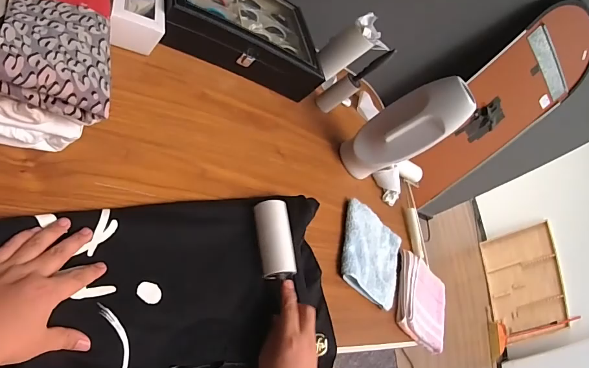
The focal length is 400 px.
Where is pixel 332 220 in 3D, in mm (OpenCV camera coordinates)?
(72, 67, 743)

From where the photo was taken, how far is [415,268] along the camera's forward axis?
34.14 inches

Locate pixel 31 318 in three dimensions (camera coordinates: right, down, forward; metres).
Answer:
(-0.210, 0.108, 0.258)

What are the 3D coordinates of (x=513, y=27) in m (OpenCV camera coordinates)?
(0.865, -0.594, 1.256)

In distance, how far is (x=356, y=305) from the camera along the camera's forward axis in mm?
688

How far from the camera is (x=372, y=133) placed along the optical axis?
2.647 feet

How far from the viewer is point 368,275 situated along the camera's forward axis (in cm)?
72.6

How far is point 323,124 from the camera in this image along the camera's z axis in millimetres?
878

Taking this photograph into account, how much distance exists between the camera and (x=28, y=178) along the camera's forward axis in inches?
14.60

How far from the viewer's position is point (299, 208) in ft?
1.973

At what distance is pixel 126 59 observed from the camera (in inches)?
22.08

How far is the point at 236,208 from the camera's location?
0.556 m
